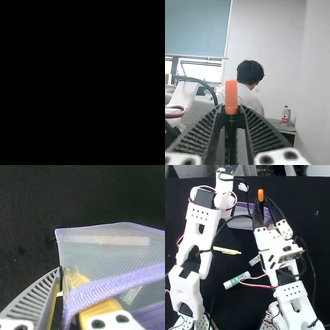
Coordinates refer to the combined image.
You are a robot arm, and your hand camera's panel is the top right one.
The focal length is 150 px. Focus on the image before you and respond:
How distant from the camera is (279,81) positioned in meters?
1.899

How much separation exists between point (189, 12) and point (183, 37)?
37.4 cm

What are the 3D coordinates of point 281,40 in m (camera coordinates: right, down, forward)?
(0.420, -0.522, 1.929)

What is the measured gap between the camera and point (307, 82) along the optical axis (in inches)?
66.15

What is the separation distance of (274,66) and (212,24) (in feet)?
3.413

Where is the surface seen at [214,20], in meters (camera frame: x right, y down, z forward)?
(-0.456, -0.863, 2.159)

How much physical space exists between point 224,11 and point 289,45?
3.267 ft

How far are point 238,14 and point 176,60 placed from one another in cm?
108.8

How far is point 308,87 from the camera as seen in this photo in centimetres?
165.3

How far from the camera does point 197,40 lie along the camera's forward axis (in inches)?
86.57

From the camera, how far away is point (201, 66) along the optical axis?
216.3 cm

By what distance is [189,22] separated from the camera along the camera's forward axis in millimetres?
2246

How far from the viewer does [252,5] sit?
2.024m

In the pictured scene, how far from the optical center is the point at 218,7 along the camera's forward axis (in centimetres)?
214.6

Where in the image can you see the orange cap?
(231, 94)
